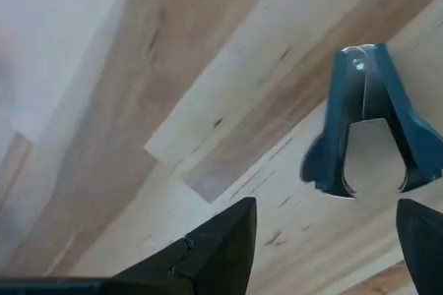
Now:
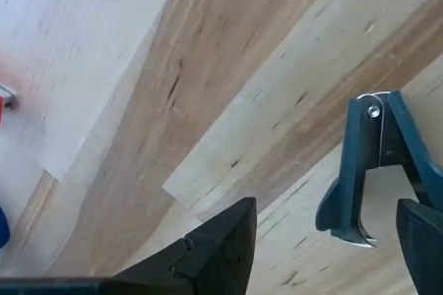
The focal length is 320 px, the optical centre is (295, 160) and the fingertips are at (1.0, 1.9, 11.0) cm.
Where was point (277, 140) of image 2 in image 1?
[261, 97]
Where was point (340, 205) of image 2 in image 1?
[324, 160]
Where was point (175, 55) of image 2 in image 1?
[155, 6]
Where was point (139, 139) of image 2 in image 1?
[118, 98]
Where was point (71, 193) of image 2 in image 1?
[47, 156]
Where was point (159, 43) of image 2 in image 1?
out of view
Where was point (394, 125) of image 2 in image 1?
[378, 78]
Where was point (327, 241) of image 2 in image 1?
[311, 199]
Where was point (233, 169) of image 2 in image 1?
[217, 128]
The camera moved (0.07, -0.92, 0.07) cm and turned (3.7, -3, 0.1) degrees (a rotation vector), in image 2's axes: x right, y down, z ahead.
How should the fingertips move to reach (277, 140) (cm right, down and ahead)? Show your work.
Match in image 1: (261, 97)
Lens distortion: small
With the camera's turn undone = (261, 97) rotated by (-3.7, 3, -0.1) degrees = (278, 118)
Disparity in y = 118 − 140 = -22 px
Pixels from centre = 118 − 160 = -42 px
Depth = (focal length × move down − pixels from centre × move ahead) / disparity = (320 × (-0.92) − (-42) × 0.07) / (-22) = (-294.4 − (-2.94)) / (-22) = -291.46 / (-22) = 13.2 cm
Right of the camera = (x − centre x) × depth / focal length = (277 − 295) × 13.2 / 320 = -0.7 cm
Down from the camera = (y − centre y) × depth / focal length = (140 − 160) × 13.2 / 320 = -0.8 cm
From the fingertips = (right, down, depth) − fingertips = (-0.7, -0.8, 13.2) − (1.0, 1.9, 11.0) = (-1.7, -2.7, 2.2) cm
Between the fingers? no
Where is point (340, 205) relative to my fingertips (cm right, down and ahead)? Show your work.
Match in image 1: (324, 160)
Lens distortion: small
With the camera's turn undone = (324, 160) rotated by (-3.7, 3, -0.1) degrees = (341, 181)
Disparity in y = 181 − 205 = -24 px
Pixels from centre = 181 − 160 = 21 px
Depth = (focal length × move down − pixels from centre × move ahead) / disparity = (320 × (-0.92) − 21 × 0.07) / (-24) = (-294.4 − 1.47) / (-24) = -295.87 / (-24) = 12.3 cm
Right of the camera = (x − centre x) × depth / focal length = (340 − 295) × 12.3 / 320 = 1.7 cm
Down from the camera = (y − centre y) × depth / focal length = (205 − 160) × 12.3 / 320 = 1.7 cm
From the fingertips = (right, down, depth) − fingertips = (1.7, 1.7, 12.3) − (1.0, 1.9, 11.0) = (0.7, -0.2, 1.3) cm
Between the fingers? maybe
